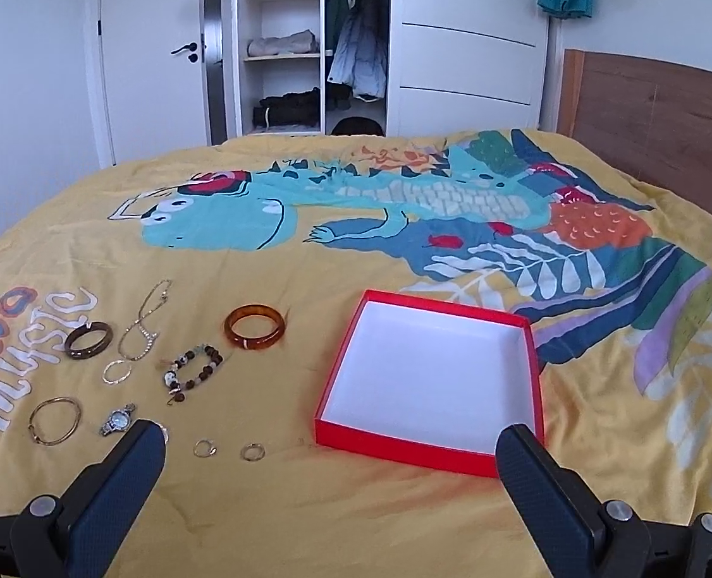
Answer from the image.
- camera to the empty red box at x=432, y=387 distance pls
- about 15.8 inches
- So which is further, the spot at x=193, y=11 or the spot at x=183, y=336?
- the spot at x=193, y=11
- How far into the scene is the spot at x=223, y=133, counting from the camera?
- about 81.3 inches
